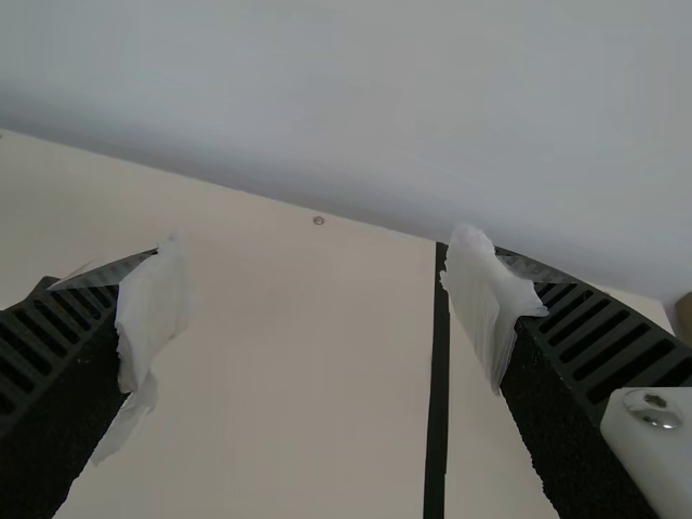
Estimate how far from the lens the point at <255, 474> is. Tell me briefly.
Maybe 0.353 meters.
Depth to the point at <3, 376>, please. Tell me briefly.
About 0.065 meters from the camera.
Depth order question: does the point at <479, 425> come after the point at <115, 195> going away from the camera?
No.
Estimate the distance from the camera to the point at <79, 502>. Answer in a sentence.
I'd estimate 0.318 meters.
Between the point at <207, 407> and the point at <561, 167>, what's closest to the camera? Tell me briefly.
The point at <207, 407>, I think.
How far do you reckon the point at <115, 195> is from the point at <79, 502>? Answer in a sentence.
The distance is about 0.345 meters.
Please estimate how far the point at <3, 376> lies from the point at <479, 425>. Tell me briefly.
About 0.422 meters.
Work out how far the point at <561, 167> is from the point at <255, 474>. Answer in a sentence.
I get 0.479 meters.
